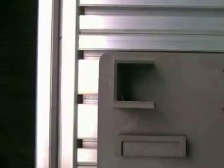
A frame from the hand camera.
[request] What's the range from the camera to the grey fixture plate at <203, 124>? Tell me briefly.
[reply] 238mm, roughly.
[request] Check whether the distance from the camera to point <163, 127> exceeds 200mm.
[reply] Yes
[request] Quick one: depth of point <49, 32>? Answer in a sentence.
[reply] The camera is 262mm from point <49, 32>.
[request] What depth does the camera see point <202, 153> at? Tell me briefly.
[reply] Roughly 237mm.
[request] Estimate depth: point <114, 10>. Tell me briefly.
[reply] Estimated at 262mm.
